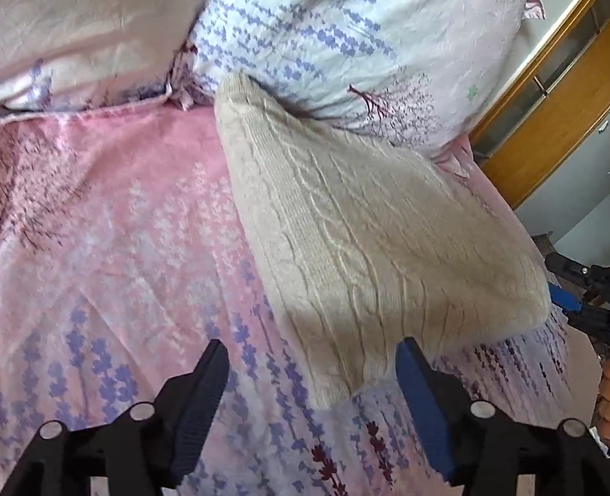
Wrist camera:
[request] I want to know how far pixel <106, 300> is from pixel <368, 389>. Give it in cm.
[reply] Approx. 15.2 centimetres.
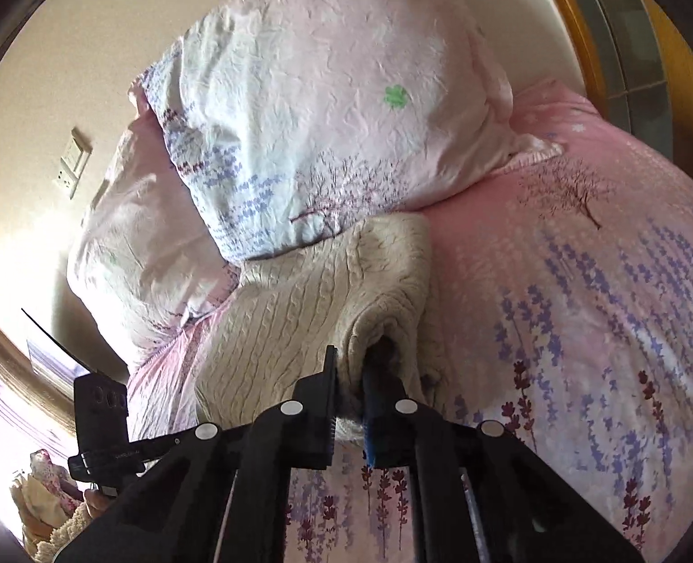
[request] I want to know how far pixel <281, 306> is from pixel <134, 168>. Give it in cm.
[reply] Approx. 33.1 centimetres.
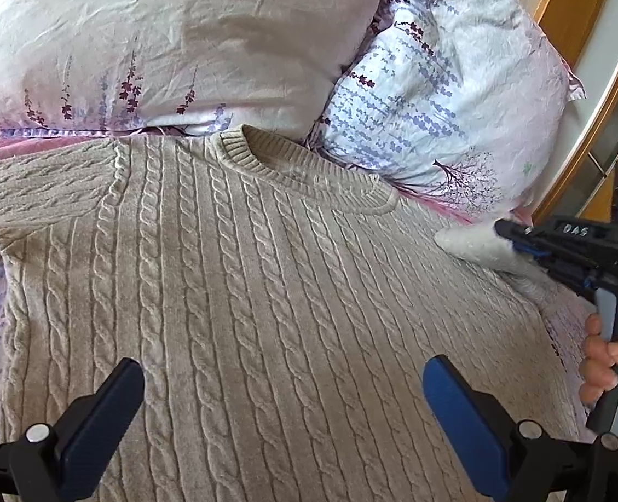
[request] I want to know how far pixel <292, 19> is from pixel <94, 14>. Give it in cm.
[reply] Approx. 18.0 centimetres.
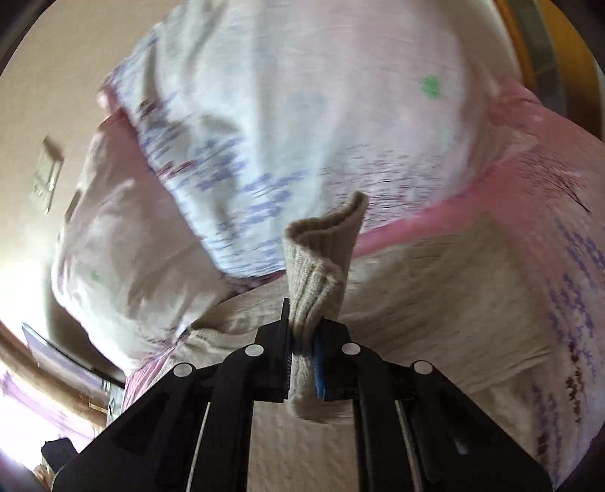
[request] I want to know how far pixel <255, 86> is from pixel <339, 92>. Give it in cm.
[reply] Approx. 7.9 centimetres.
